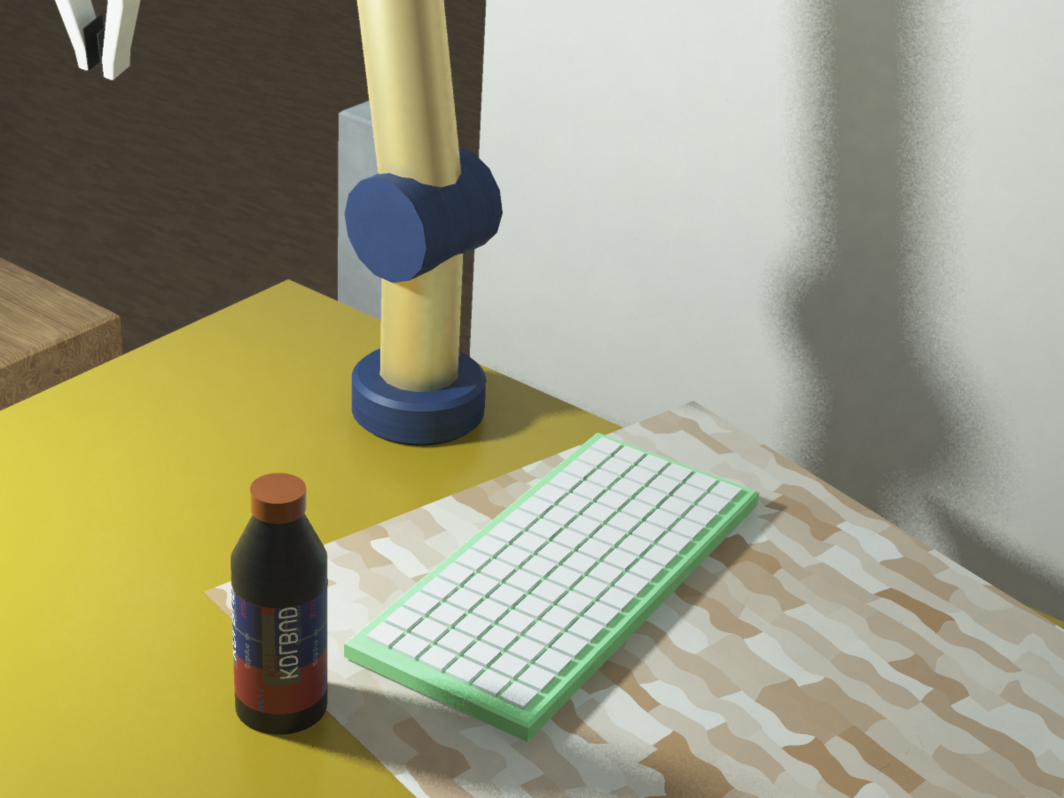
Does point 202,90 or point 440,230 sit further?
point 202,90

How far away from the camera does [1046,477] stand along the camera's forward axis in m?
1.443

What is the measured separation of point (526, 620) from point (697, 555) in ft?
0.458

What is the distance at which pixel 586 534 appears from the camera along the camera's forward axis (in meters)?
1.190

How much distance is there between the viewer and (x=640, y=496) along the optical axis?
4.043ft

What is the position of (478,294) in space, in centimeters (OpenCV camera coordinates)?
(-5.2, -10.1, 176.1)

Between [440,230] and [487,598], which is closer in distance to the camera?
[487,598]

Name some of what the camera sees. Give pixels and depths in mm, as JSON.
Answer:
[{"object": "bottle", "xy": [279, 611], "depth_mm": 985}]

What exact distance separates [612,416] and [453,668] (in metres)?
0.674

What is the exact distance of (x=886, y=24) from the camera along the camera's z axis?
138.1 centimetres

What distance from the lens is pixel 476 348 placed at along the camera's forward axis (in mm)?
1791

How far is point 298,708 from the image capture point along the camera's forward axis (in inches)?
40.31

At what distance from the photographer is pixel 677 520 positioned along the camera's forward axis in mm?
1215

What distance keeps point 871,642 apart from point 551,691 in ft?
0.711

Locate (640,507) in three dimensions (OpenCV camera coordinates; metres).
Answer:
(0.073, 0.073, 1.220)

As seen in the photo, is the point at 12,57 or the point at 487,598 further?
the point at 12,57

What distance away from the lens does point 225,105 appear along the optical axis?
4311 mm

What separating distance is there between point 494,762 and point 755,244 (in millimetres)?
648
